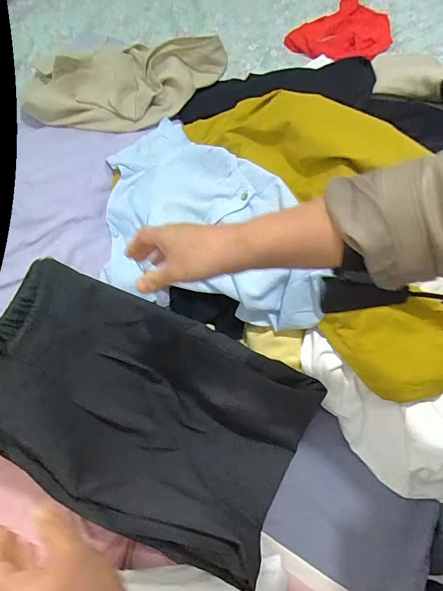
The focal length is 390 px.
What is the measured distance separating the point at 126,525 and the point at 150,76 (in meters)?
0.786

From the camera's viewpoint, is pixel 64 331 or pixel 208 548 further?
pixel 208 548

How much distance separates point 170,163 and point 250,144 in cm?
15.9

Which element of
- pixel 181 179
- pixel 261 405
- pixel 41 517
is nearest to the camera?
pixel 41 517

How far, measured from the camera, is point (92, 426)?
17.72 inches

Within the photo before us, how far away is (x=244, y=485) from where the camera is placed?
22.90 inches

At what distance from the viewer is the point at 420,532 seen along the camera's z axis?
2.009 feet

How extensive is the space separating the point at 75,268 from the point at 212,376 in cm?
30.4

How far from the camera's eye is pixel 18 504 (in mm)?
596

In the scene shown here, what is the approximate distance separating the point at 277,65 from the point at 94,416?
0.909m

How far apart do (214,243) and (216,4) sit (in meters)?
0.901

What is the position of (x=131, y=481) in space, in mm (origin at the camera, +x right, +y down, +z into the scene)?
(-106, 218, 459)

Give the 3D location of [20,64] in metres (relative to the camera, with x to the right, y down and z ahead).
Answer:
(-0.452, -0.520, 0.885)

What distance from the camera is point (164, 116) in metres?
0.798

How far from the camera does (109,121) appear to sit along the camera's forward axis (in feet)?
2.599

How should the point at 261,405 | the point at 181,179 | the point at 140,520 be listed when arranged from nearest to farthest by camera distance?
the point at 140,520
the point at 261,405
the point at 181,179

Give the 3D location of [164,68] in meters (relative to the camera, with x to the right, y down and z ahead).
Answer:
(-0.114, -0.455, 0.787)

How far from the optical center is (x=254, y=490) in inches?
23.00

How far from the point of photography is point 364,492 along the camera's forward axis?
0.616 metres

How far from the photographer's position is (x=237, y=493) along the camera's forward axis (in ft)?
1.884

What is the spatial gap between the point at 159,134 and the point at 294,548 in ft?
2.440

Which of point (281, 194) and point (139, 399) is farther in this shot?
point (281, 194)

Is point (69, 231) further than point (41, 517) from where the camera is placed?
Yes
